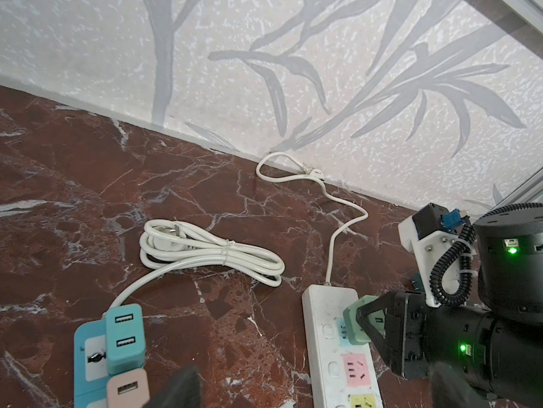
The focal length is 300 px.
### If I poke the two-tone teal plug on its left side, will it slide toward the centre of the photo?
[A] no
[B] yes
[B]

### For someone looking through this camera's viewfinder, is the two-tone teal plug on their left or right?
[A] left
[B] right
[A]

